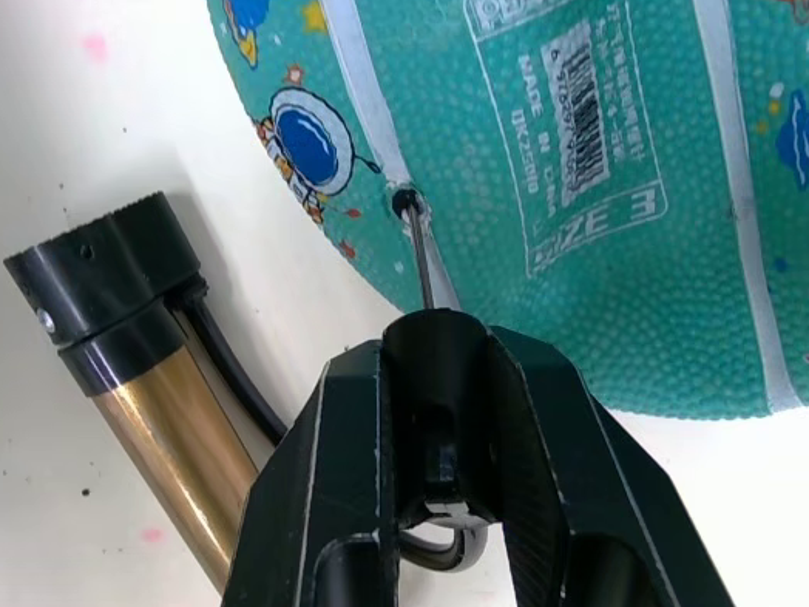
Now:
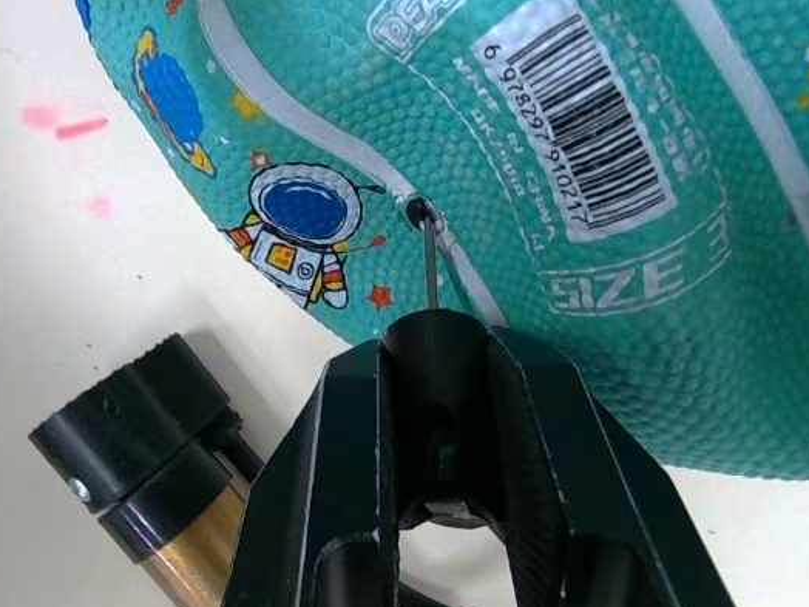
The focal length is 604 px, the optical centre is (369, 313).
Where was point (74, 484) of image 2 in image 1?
[42, 315]
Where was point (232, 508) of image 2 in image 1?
[185, 367]
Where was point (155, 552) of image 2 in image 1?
[109, 390]
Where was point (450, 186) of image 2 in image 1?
moved
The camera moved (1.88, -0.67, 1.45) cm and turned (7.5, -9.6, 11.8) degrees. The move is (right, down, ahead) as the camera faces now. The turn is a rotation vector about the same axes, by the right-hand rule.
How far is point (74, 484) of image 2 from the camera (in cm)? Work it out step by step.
Match in image 1: (42, 315)
Lens distortion: small
Corrected for the turn = (42, 315) rotated by (-7.5, 9.6, -11.8) degrees = (173, 445)
Parallax in x = 173 − 74 = 99 px
Pixels from centre = 173 − 369 = -196 px
Depth = (focal length × move right − pixels from centre × move ahead) / parallax = (604 × 1.88 − (-196) × 1.45) / 99 = (1135.52 − (-284.2)) / 99 = 1419.72 / 99 = 14.3 cm
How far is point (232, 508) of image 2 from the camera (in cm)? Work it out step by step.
Match in image 1: (185, 367)
Lens distortion: small
Corrected for the turn = (185, 367) rotated by (-7.5, 9.6, -11.8) degrees = (310, 471)
Parallax in x = 310 − 232 = 78 px
Pixels from centre = 310 − 369 = -59 px
Depth = (focal length × move right − pixels from centre × move ahead) / parallax = (604 × 1.88 − (-59) × 1.45) / 78 = (1135.52 − (-85.55)) / 78 = 1221.07 / 78 = 15.7 cm
